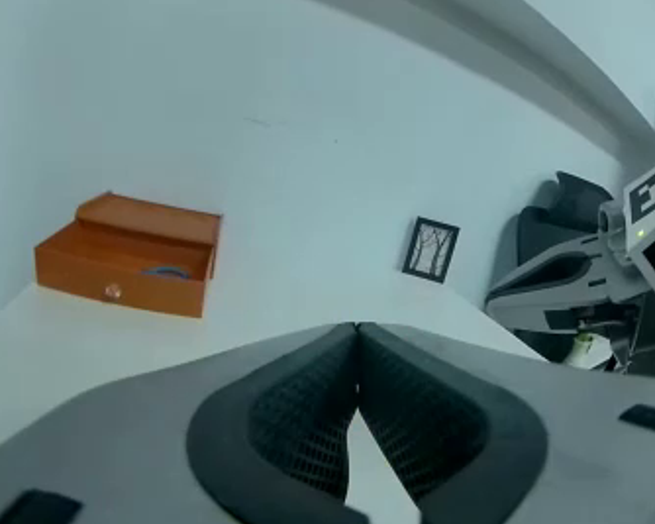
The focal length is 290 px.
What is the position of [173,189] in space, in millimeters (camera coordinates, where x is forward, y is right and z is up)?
(651, -366, 156)

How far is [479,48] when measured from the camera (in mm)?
717

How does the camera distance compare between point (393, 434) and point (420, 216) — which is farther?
point (420, 216)

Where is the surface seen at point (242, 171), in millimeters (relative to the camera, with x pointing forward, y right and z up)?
(679, -209, 209)

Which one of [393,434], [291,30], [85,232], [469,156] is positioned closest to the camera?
[393,434]

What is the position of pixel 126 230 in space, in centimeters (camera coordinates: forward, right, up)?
(52.0, -38.4, 4.2)

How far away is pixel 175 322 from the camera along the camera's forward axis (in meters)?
0.450

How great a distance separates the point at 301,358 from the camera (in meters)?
0.087

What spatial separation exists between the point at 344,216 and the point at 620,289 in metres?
0.678

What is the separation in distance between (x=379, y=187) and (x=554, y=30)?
777mm

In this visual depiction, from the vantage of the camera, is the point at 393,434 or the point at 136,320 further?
the point at 136,320

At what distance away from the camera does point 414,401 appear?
8.2 centimetres

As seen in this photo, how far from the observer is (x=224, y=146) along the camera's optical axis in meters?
0.647

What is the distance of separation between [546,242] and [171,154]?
49.10 inches

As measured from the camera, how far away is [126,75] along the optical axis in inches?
20.69

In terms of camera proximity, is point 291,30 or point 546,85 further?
point 546,85

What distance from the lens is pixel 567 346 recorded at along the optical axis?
101.0 cm

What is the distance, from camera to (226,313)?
514 millimetres

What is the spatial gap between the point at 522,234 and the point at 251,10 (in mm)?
1107

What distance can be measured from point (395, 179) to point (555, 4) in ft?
2.612

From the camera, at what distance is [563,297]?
17.7 centimetres

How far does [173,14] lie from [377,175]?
66.6cm

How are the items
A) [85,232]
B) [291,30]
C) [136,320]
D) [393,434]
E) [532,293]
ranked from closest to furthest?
[393,434]
[532,293]
[136,320]
[85,232]
[291,30]
